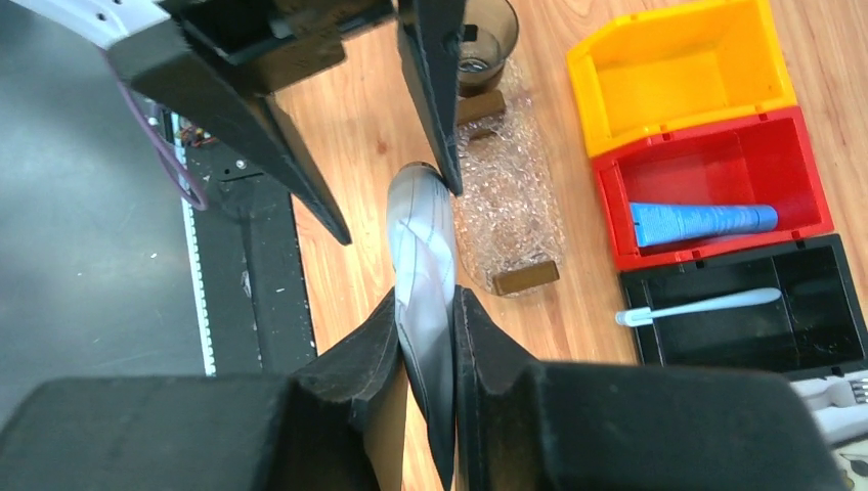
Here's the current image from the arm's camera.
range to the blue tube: 43cm
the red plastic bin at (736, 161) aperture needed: 12cm
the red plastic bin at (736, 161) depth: 47cm
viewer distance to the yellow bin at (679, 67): 49cm
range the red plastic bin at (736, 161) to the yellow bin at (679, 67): 12cm
